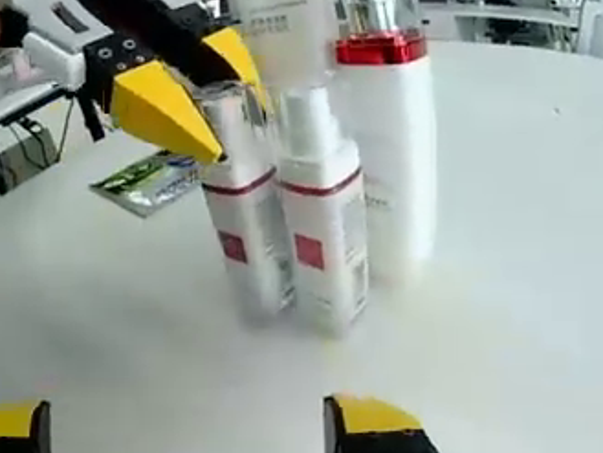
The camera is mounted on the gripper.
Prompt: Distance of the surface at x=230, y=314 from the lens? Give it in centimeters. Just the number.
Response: 21.4

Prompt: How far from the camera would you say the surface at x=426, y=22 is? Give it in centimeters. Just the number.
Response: 199.5

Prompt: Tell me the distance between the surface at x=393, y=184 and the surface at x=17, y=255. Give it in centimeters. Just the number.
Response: 35.1

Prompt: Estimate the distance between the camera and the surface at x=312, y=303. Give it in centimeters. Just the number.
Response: 18.5

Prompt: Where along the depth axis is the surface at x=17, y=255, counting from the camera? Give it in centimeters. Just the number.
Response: 30.9

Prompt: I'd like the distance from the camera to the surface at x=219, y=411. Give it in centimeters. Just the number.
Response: 16.0

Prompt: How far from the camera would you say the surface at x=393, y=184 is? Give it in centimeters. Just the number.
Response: 18.2

